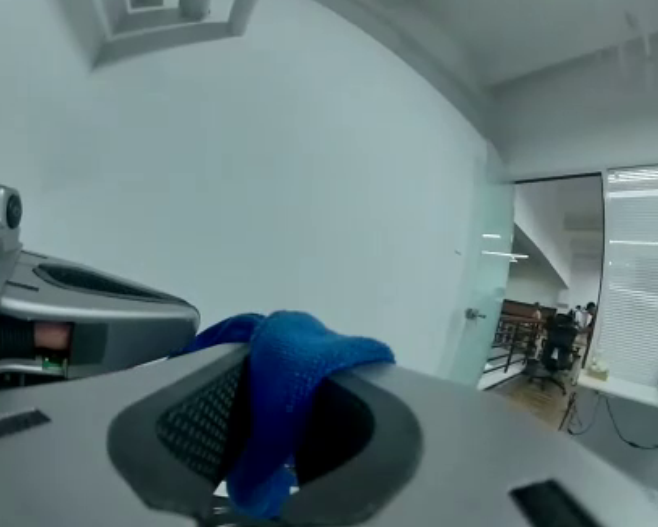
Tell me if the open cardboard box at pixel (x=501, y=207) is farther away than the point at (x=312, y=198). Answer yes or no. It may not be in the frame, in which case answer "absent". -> absent
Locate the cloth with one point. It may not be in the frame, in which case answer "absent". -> (x=282, y=377)
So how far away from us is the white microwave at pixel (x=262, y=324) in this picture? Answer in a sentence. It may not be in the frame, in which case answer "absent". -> absent
